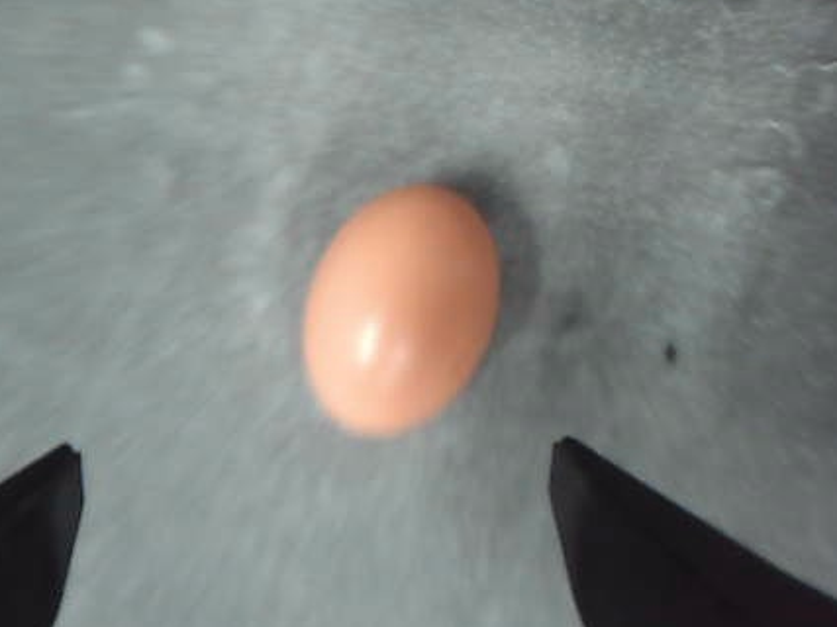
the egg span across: 0.045 meters
